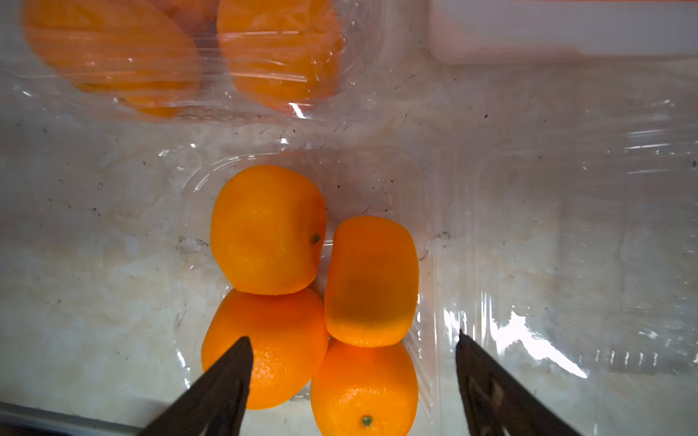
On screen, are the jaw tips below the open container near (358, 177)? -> Yes.
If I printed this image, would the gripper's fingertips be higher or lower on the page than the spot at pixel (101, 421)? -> Higher.
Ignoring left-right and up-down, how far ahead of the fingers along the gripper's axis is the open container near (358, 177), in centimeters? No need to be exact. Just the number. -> 13
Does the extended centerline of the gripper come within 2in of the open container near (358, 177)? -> Yes.
